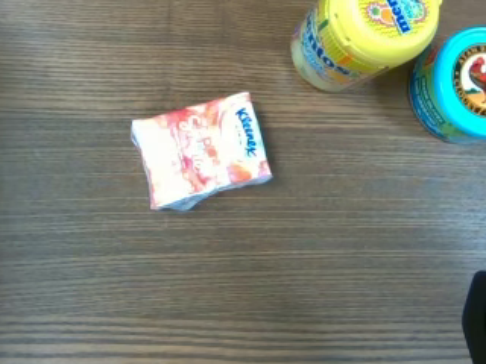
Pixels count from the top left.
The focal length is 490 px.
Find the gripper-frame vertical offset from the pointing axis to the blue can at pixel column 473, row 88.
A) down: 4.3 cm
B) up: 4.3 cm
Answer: A
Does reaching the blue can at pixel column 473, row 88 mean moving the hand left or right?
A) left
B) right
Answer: B
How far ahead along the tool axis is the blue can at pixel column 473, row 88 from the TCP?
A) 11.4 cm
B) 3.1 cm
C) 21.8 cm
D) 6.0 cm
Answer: C
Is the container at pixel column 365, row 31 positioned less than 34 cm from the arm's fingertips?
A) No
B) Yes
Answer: B
